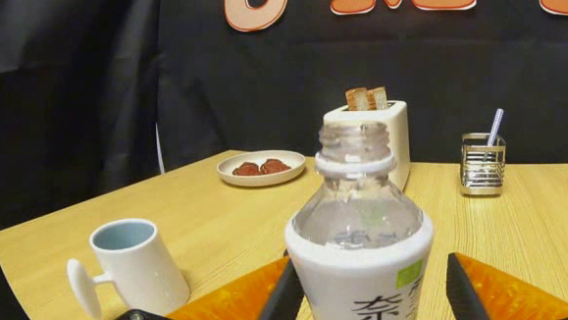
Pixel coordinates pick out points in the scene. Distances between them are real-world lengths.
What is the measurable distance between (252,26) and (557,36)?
30.16 inches

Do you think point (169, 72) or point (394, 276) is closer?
point (394, 276)

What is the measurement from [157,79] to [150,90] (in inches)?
2.43

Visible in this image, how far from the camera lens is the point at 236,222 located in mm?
464

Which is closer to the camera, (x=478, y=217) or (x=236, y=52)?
(x=478, y=217)

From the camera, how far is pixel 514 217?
32.6 centimetres

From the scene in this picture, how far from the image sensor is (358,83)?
0.679 meters

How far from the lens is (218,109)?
1.002 metres

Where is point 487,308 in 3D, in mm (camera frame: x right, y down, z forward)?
(64, 63, 84)

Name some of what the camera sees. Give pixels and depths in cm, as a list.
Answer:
- uncapped bottle (360, 263): 10.4 cm
- cup (131, 265): 25.5 cm

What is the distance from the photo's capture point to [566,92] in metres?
0.422

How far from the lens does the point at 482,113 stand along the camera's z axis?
0.536 metres

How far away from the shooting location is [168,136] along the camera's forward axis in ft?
3.936

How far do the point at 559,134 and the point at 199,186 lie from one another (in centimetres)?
73.4

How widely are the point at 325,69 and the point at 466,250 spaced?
1.862 ft

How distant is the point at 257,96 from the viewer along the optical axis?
887 mm

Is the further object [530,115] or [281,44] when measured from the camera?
[281,44]

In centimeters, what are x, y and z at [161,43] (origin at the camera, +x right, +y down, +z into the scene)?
(-51.0, -48.8, 112.6)
